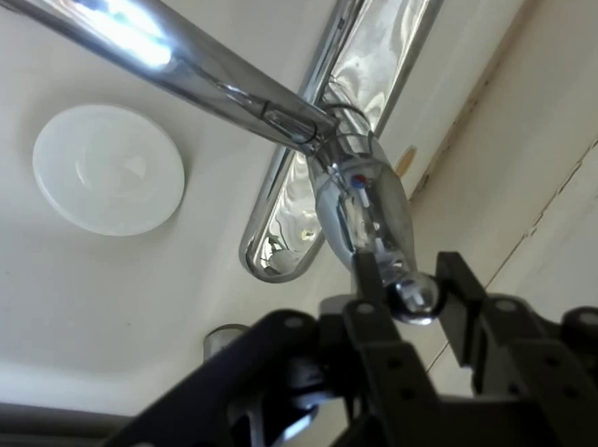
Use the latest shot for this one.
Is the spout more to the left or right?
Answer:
left
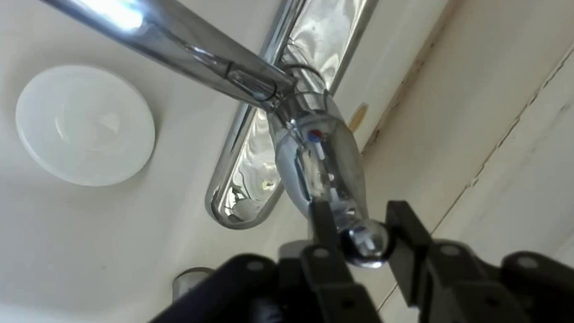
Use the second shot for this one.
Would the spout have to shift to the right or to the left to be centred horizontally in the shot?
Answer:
right
